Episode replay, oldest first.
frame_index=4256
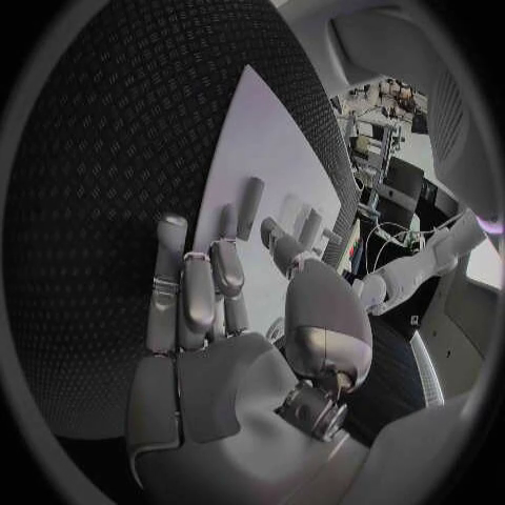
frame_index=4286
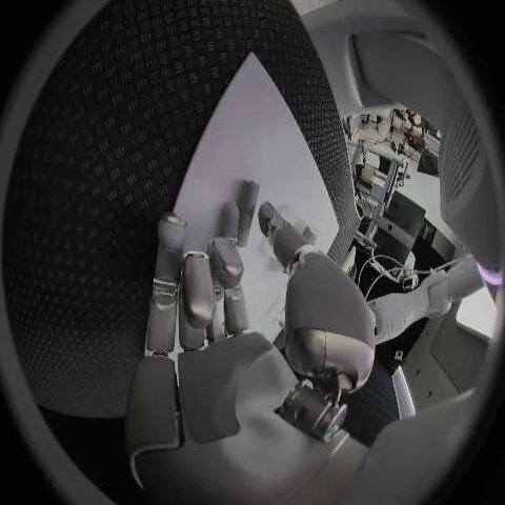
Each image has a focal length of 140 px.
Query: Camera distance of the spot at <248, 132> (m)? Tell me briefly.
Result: The depth at the spot at <248, 132> is 0.101 meters.
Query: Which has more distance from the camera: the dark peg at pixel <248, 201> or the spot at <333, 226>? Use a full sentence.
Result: Of the spot at <333, 226> and the dark peg at pixel <248, 201>, the one sitting further away is the spot at <333, 226>.
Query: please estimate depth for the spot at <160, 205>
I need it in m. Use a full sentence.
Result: The distance between the lens and the spot at <160, 205> is 0.089 meters.
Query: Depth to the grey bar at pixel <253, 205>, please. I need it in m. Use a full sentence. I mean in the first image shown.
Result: The distance from the camera to the grey bar at pixel <253, 205> is 0.128 meters.
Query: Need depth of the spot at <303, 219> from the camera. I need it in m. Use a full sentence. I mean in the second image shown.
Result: The distance between the lens and the spot at <303, 219> is 0.201 meters.
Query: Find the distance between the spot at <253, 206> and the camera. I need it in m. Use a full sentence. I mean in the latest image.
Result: The photo places the spot at <253, 206> at a depth of 0.126 meters.
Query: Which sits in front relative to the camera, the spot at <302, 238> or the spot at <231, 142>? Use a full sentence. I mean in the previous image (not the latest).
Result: Between the spot at <231, 142> and the spot at <302, 238>, the nearer to the camera turns out to be the spot at <231, 142>.
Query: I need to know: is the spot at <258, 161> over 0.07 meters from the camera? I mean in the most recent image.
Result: yes
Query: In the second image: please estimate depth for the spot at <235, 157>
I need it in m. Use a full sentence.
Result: From where the picture was taken, the spot at <235, 157> is about 0.104 meters away.
